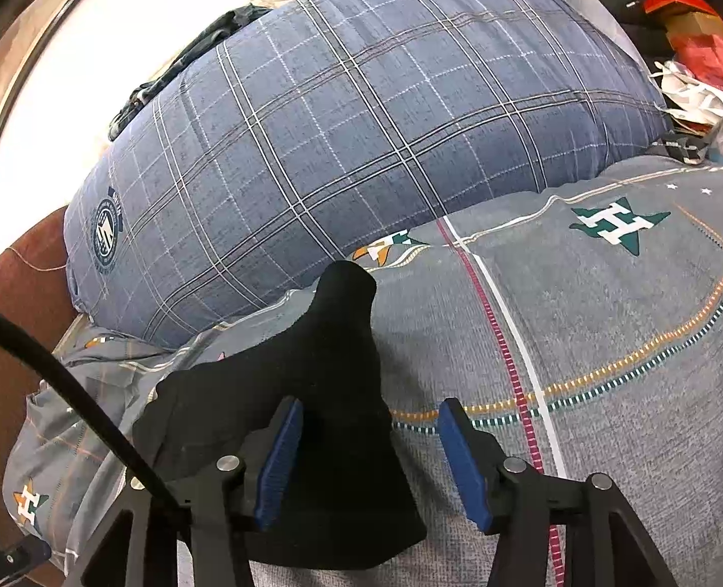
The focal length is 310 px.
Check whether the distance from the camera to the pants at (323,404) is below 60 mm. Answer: Nope
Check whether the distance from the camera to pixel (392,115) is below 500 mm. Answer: Yep
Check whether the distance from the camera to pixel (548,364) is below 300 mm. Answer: Yep
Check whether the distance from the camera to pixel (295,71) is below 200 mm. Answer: Nope
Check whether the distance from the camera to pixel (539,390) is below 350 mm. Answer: Yep
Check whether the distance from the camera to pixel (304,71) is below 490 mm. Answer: Yep
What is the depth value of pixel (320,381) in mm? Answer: From the viewpoint of this photo, pixel (320,381) is 131 mm away.
